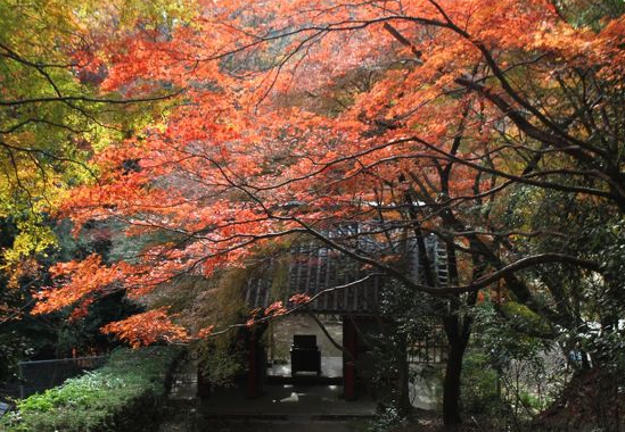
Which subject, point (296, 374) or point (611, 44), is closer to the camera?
point (611, 44)

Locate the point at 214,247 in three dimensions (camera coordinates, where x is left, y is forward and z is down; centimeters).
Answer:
(132, 880, 42)

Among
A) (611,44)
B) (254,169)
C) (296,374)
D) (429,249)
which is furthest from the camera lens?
(296,374)

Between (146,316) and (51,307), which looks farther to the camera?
(146,316)

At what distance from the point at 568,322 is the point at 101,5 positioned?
613 cm

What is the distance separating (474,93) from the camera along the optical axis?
7.45 meters

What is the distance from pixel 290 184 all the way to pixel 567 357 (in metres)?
4.29

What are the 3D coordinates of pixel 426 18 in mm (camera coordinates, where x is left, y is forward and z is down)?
(-1096, 6231, -1901)

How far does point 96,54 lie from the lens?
6755 millimetres

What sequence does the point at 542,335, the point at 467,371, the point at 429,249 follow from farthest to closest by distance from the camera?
1. the point at 429,249
2. the point at 467,371
3. the point at 542,335

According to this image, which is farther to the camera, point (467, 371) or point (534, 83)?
point (467, 371)

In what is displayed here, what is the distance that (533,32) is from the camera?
643 cm

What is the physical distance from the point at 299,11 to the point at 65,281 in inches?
327

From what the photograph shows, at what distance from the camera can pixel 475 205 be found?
9.55 meters

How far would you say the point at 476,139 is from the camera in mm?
8578

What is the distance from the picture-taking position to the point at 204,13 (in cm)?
708

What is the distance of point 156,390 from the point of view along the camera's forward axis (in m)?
9.40

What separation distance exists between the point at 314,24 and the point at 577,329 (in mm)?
4057

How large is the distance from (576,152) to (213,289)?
7.30 m

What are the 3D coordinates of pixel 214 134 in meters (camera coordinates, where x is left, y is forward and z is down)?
(1.15, 7.70, -0.96)

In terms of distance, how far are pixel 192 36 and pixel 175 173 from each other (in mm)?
3461

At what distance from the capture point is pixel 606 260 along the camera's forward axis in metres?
5.45

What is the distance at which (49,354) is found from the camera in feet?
53.2
